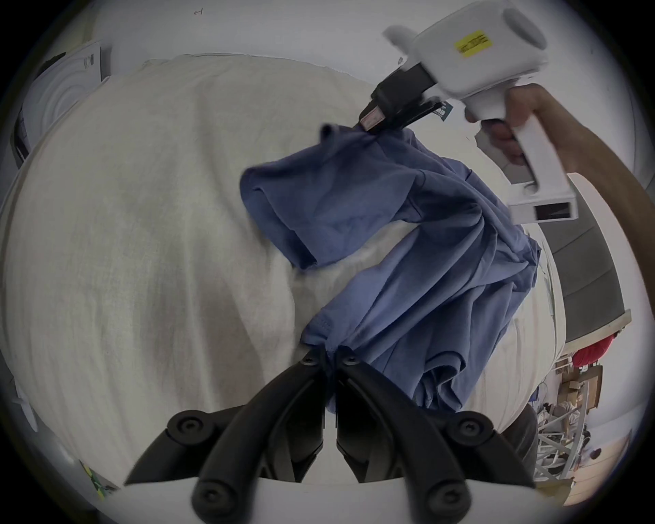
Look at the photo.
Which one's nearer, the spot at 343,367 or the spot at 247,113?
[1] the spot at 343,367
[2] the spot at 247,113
[1] the spot at 343,367
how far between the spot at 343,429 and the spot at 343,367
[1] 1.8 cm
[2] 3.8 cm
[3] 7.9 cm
[2] 3.8 cm
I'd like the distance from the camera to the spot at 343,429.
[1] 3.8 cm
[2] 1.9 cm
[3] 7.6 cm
[3] 7.6 cm
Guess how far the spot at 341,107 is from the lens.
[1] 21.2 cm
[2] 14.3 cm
[1] 21.2 cm
